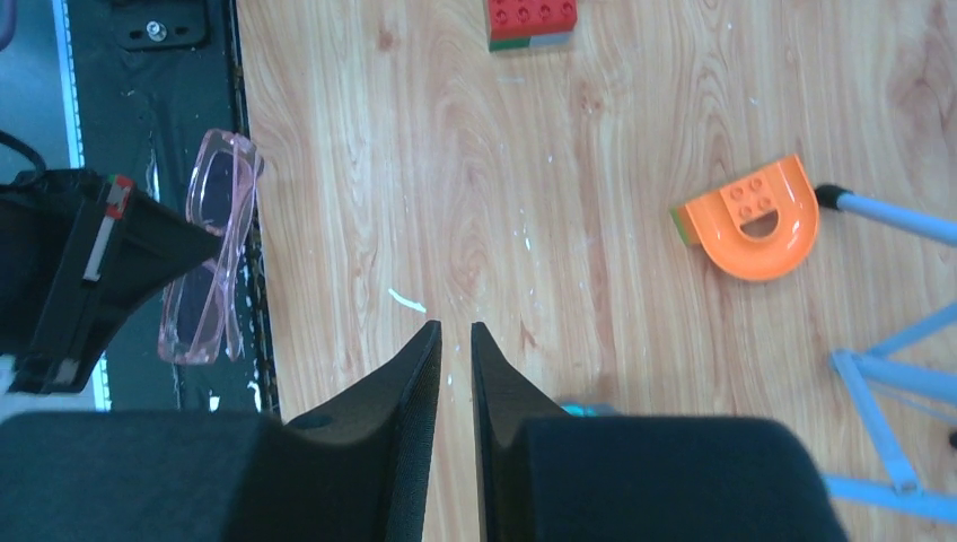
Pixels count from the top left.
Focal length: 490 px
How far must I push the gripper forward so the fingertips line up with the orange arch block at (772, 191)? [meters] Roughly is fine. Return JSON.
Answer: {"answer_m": 0.20}
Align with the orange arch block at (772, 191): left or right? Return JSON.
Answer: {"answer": "right"}
